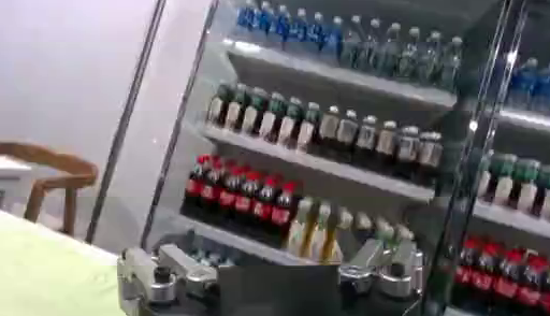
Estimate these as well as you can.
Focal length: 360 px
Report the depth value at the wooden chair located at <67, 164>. Roughly 170.6 cm.
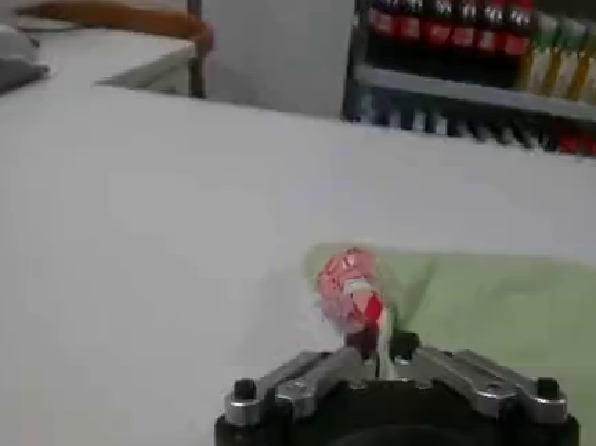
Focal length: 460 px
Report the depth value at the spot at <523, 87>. Roughly 120.7 cm.
